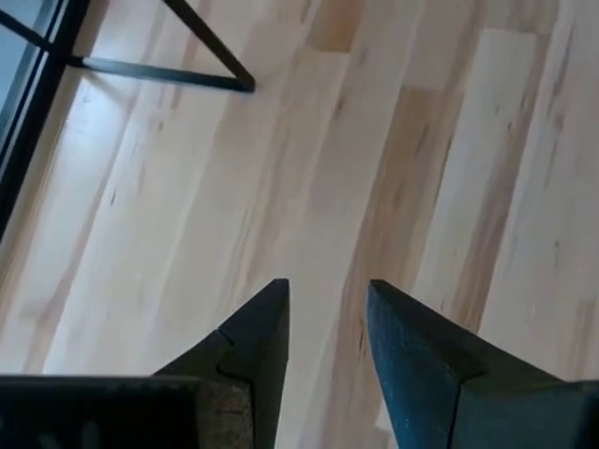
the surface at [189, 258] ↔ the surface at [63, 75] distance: 0.236 m.
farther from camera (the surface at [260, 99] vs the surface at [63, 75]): The surface at [63, 75].
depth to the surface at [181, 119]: 0.341 m.
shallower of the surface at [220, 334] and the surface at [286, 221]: The surface at [220, 334].
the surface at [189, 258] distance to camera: 0.314 m.
